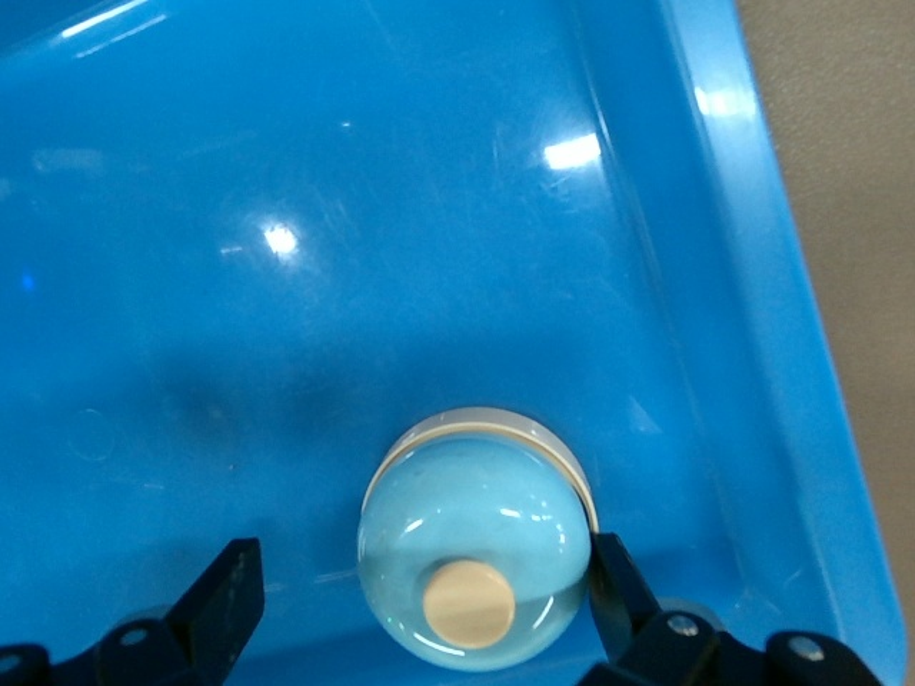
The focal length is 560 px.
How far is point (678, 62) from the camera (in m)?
0.109
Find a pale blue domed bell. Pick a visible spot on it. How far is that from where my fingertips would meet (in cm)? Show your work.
Where the fingertips would meet: at (424, 546), depth ≈ 16.4 cm
Pale blue domed bell: at (473, 562), depth ≈ 12.2 cm
Ahead = object depth - fingertip depth = 12.2 - 16.4 = -4.2 cm
Right of the fingertips ≈ 1.4 cm
Down from the fingertips ≈ -1.2 cm
Straight-line distance = √(ahead² + right² + down²) = √((-4.2)² + 1.4² + (-1.2)²) = 4.6 cm
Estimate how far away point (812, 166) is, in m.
0.138
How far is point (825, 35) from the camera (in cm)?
13.3
